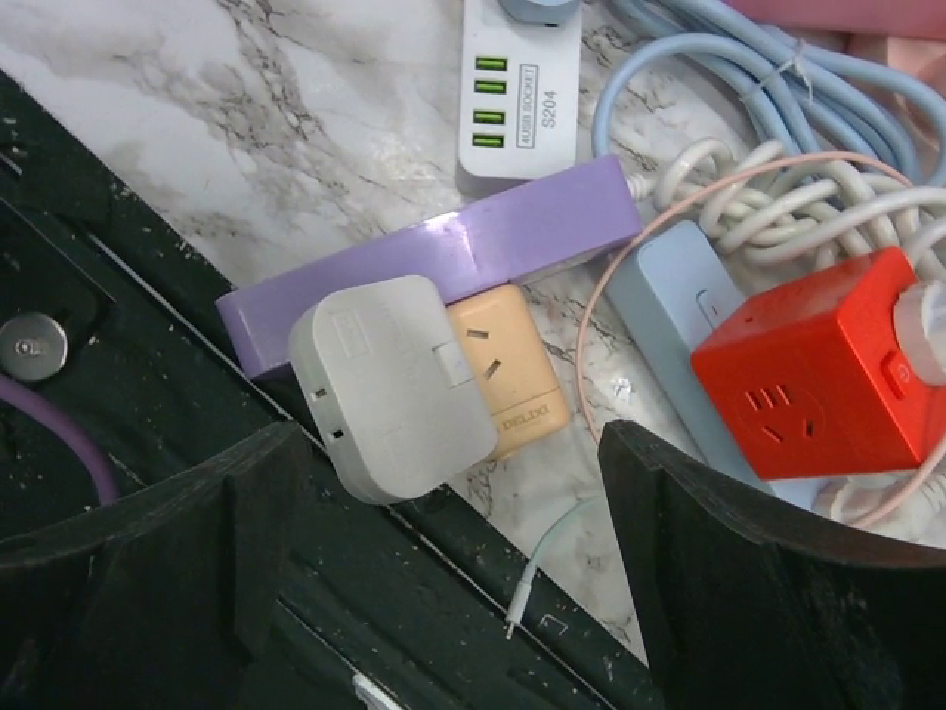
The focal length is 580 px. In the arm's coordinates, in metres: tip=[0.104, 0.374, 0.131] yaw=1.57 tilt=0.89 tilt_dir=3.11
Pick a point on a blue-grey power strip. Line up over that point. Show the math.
Blue-grey power strip: at (671, 292)
Going straight down, the gripper lands at: (453, 422)
Error right in the image ≈ 0.087 m
Error up in the image ≈ 0.047 m
Image right, in the arm's axes = (cos(yaw), sin(yaw)) = (cos(1.57), sin(1.57)) = (0.001, 1.000)
Image up, in the arm's axes = (-sin(yaw), cos(yaw)) = (-1.000, 0.001)
Move = error right × image right + error up × image up = 0.087 × (0.001, 1.000) + 0.047 × (-1.000, 0.001) = (-0.047, 0.087) m
Target = tip + move = (0.104, 0.374) + (-0.047, 0.087) = (0.057, 0.461) m
Length of the move = √((-0.047)² + 0.087²) = 0.099 m
Lined up already (within 0.02 m)? 0.099 ≥ 0.02, so no
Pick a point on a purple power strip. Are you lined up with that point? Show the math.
Purple power strip: at (577, 213)
Going straight down, the gripper lands at: (453, 422)
Error right in the image ≈ 0.045 m
Error up in the image ≈ 0.073 m
Image right, in the arm's axes = (cos(yaw), sin(yaw)) = (cos(1.57), sin(1.57)) = (0.001, 1.000)
Image up, in the arm's axes = (-sin(yaw), cos(yaw)) = (-1.000, 0.001)
Move = error right × image right + error up × image up = 0.045 × (0.001, 1.000) + 0.073 × (-1.000, 0.001) = (-0.073, 0.045) m
Target = tip + move = (0.104, 0.374) + (-0.073, 0.045) = (0.031, 0.419) m
Length of the move = √((-0.073)² + 0.045²) = 0.086 m
Lined up (within 0.02 m)? 0.086 ≥ 0.02, so no
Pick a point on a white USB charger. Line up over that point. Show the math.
White USB charger: at (521, 70)
Going straight down, the gripper lands at: (453, 422)
Error right in the image ≈ 0.028 m
Error up in the image ≈ 0.137 m
Image right, in the arm's axes = (cos(yaw), sin(yaw)) = (cos(1.57), sin(1.57)) = (0.001, 1.000)
Image up, in the arm's axes = (-sin(yaw), cos(yaw)) = (-1.000, 0.001)
Move = error right × image right + error up × image up = 0.028 × (0.001, 1.000) + 0.137 × (-1.000, 0.001) = (-0.137, 0.028) m
Target = tip + move = (0.104, 0.374) + (-0.137, 0.028) = (-0.033, 0.402) m
Length of the move = √((-0.137)² + 0.028²) = 0.140 m
Lined up already (within 0.02 m)? 0.140 ≥ 0.02, so no
